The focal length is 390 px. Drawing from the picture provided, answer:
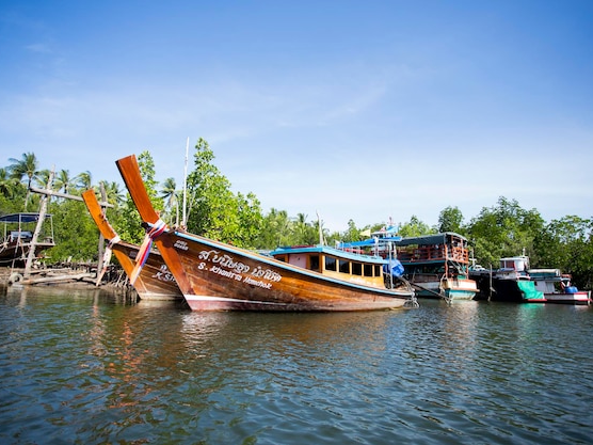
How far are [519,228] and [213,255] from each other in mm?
54164

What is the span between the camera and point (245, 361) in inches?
353

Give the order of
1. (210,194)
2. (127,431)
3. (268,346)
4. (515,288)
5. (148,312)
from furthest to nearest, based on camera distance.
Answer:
(515,288), (210,194), (148,312), (268,346), (127,431)

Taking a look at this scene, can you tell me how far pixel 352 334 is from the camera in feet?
43.9

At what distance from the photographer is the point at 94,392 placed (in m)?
6.43

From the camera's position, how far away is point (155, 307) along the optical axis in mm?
19778

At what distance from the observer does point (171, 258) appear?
16.4 meters

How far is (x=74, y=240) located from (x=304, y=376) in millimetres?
40920

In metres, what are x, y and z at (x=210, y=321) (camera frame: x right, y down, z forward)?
(-3.21, 3.71, 14.55)

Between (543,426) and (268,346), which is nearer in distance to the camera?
(543,426)

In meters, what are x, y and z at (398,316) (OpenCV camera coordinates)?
(5.23, 4.83, 20.14)

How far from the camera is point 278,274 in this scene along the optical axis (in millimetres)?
17350

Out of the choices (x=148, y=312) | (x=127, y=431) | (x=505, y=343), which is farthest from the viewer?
(x=148, y=312)

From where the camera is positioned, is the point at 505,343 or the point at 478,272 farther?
the point at 478,272

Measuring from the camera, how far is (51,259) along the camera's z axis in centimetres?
3975

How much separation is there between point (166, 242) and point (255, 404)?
11.1 metres

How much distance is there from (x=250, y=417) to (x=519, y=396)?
207 inches

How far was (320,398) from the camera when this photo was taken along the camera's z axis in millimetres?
6789

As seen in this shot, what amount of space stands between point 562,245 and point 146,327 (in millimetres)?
49716

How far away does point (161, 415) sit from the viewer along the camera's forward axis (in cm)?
567

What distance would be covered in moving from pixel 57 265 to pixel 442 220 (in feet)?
185

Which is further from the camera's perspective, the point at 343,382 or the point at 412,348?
the point at 412,348

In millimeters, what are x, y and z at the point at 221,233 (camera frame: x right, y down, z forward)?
(-5583, 806, 28908)
